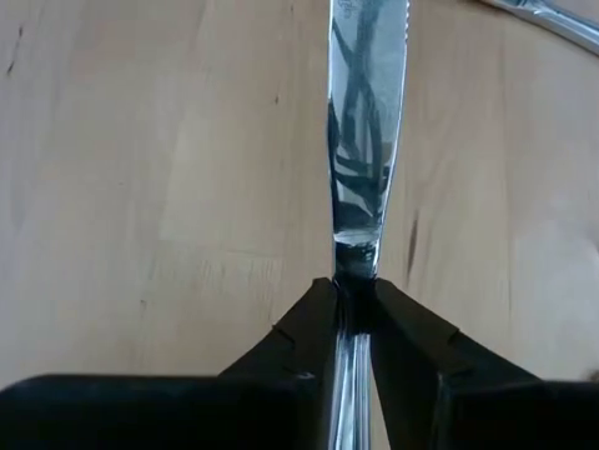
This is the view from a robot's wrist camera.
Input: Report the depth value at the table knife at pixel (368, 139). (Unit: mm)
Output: It's about 95mm away.
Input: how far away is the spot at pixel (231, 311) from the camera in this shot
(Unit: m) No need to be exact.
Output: Roughly 0.14m.
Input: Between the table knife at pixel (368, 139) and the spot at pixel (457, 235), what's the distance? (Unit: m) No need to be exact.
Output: I'd say 0.09m.
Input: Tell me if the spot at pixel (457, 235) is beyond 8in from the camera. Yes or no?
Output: no
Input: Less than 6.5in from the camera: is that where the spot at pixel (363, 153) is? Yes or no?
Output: yes
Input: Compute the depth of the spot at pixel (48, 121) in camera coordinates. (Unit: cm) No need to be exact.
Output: Approximately 15cm.
